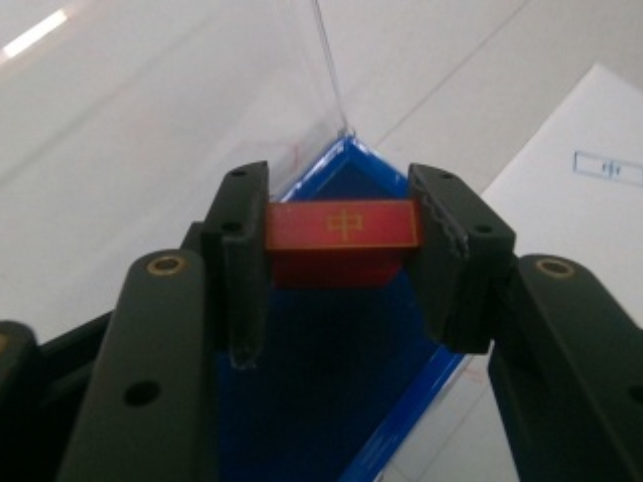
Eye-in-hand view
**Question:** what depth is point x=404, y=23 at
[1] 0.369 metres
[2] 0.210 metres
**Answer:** [2] 0.210 metres

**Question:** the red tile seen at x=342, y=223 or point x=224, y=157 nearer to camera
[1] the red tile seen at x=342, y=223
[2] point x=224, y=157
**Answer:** [1] the red tile seen at x=342, y=223

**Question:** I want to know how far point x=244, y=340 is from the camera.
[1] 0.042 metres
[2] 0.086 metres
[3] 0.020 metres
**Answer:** [2] 0.086 metres

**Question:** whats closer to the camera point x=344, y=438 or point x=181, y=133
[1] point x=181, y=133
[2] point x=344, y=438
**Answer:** [2] point x=344, y=438

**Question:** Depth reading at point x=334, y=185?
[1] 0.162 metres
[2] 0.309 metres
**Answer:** [1] 0.162 metres

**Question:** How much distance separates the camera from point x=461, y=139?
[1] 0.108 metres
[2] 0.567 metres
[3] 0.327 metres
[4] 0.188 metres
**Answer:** [4] 0.188 metres

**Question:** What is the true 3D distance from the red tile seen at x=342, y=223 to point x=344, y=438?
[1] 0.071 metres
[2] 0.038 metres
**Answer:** [1] 0.071 metres

